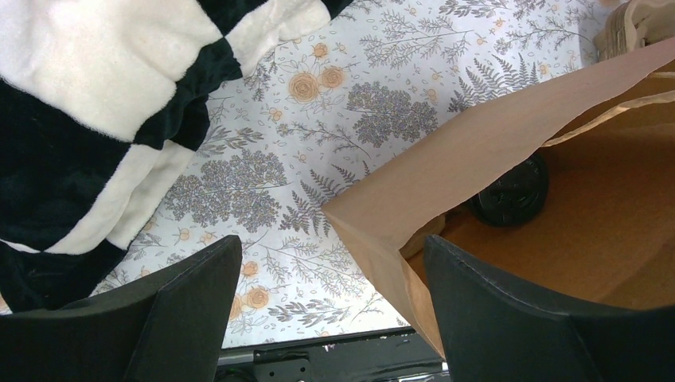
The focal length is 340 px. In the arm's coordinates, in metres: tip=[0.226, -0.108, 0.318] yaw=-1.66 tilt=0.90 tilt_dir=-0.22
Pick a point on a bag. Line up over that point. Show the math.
Bag: at (610, 272)
Where the gripper would land: (299, 212)
Gap right in the image ~ 0.198 m
Gap up in the image ~ -0.032 m
Image right, in the arm's axes = (cos(yaw), sin(yaw)) = (cos(-1.66), sin(-1.66)) = (-0.089, -0.996)
Image up, in the arm's axes = (-sin(yaw), cos(yaw)) = (0.996, -0.089)
Move = gap right * image right + gap up * image up = 0.198 * (-0.089, -0.996) + (-0.032) * (0.996, -0.089) = (-0.049, -0.194) m
Goal = tip + move = (0.226, -0.108) + (-0.049, -0.194) = (0.177, -0.302) m
Distance to move = sqrt((-0.049)**2 + (-0.194)**2) = 0.200 m
Lined up before moving (within 0.02 m)? 0.200 >= 0.02, so no
